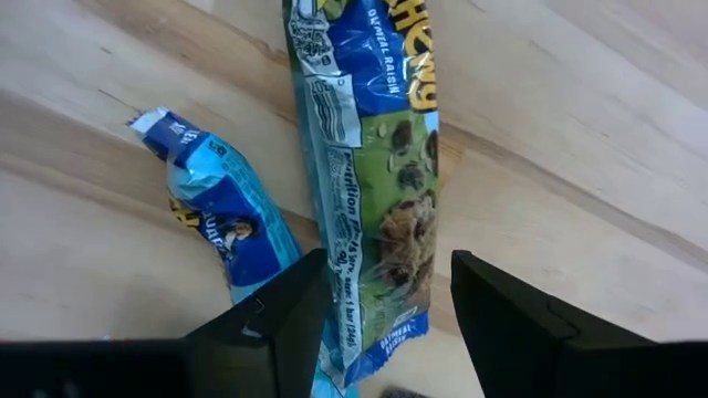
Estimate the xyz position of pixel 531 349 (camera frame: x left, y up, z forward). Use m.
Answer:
(-0.032, -0.027, 0.064)

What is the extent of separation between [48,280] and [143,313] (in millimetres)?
33

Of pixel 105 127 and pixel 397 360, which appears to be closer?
pixel 105 127

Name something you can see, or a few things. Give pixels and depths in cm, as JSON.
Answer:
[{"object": "crinkly blue foil bar", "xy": [376, 189], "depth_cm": 9.1}]

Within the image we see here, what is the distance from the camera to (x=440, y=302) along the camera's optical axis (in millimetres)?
134

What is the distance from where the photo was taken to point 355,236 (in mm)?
97

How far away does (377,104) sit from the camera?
8.4cm

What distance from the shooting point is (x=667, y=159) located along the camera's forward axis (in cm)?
11.6

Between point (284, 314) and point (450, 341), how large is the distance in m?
0.096

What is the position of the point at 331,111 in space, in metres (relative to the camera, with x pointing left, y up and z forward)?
(0.006, 0.022, 0.087)

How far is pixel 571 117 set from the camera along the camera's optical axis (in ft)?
0.359

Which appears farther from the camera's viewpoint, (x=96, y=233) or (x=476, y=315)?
(x=96, y=233)

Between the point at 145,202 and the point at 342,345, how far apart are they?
0.078 meters

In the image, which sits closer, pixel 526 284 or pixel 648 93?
pixel 526 284

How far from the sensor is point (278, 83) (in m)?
0.103

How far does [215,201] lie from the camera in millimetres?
86

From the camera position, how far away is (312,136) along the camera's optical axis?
9.6 centimetres

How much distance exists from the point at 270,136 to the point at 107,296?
0.086 meters
